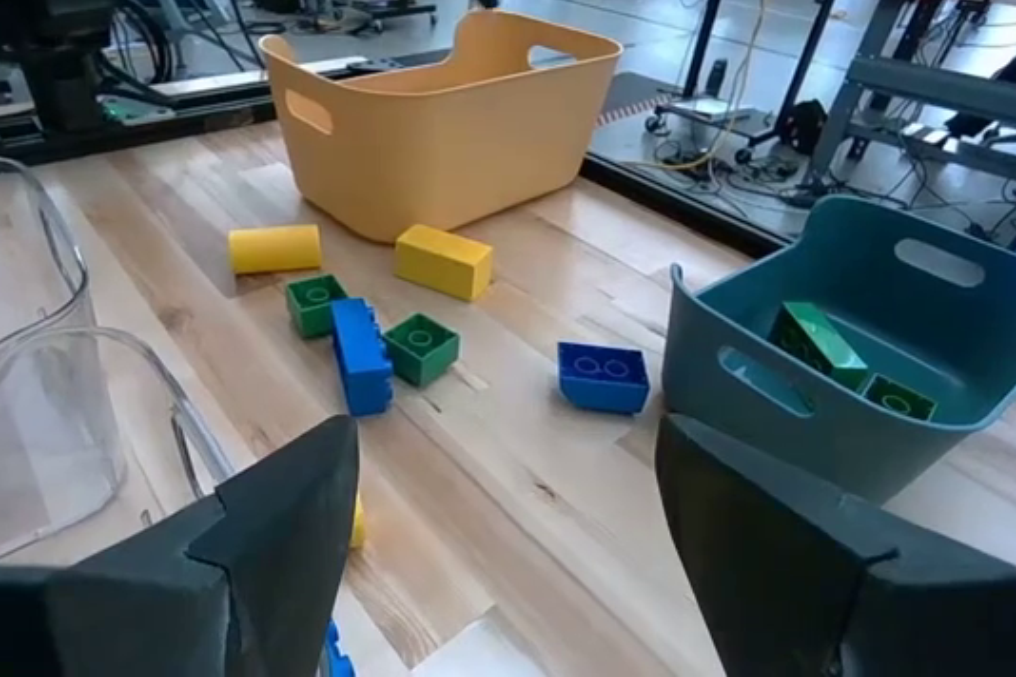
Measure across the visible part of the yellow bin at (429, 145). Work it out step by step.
True span ~ 25.3 cm
Opposite edges: (286, 144), (600, 106)
Span in pixels = sqrt((600 - 286)**2 + (144 - 106)**2) = 316 px
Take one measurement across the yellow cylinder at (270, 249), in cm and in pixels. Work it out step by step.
True span ~ 5.9 cm
Opposite edges: (231, 252), (320, 246)
Span in pixels = sqrt((320 - 231)**2 + (252 - 246)**2) = 89 px
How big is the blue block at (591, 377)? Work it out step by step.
True span ~ 4.6 cm
Opposite edges: (560, 373), (647, 384)
Span in pixels = sqrt((647 - 560)**2 + (384 - 373)**2) = 88 px
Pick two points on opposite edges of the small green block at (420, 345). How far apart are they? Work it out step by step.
True span ~ 3.8 cm
Opposite edges: (405, 322), (441, 376)
Span in pixels = sqrt((441 - 405)**2 + (376 - 322)**2) = 65 px
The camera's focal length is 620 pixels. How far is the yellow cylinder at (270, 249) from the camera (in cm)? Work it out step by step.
Distance from the camera = focal length * true span / span in pixels = 620 * 5.9 / 89 = 41.1 cm
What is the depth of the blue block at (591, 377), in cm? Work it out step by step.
Distance from the camera = focal length * true span / span in pixels = 620 * 4.6 / 88 = 32.4 cm
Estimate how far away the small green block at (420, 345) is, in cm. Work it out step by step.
Distance from the camera = focal length * true span / span in pixels = 620 * 3.8 / 65 = 36.2 cm
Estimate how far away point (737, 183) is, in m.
2.726
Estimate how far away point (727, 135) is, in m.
3.024
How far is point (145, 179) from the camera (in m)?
0.532
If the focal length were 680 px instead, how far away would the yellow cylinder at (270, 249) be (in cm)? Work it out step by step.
Distance from the camera = focal length * true span / span in pixels = 680 * 5.9 / 89 = 45.1 cm
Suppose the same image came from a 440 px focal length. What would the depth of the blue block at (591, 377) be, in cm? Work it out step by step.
Distance from the camera = focal length * true span / span in pixels = 440 * 4.6 / 88 = 23.0 cm
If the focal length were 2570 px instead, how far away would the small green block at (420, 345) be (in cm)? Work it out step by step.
Distance from the camera = focal length * true span / span in pixels = 2570 * 3.8 / 65 = 150.2 cm
